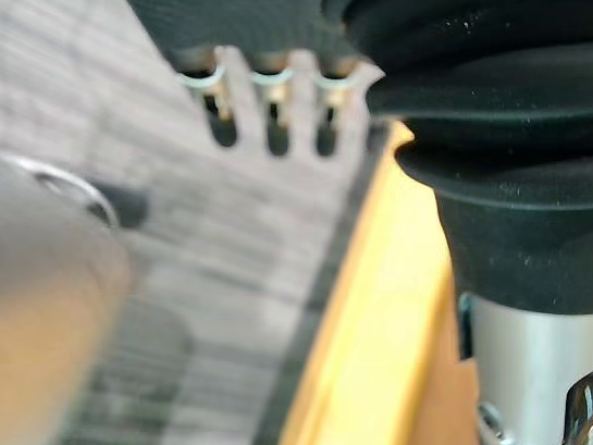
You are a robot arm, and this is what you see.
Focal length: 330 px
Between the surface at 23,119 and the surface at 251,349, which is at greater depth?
For the surface at 23,119 versus the surface at 251,349, the deeper object is the surface at 251,349.
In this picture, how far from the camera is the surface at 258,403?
In camera coordinates, the surface at 258,403 has a depth of 61.9 cm.
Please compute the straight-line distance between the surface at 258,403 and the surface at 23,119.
In the real scene, the surface at 258,403 and the surface at 23,119 are separated by 60.5 cm, point to point.
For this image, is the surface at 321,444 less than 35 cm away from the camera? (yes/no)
No
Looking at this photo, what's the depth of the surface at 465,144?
The photo places the surface at 465,144 at a depth of 6.1 cm.
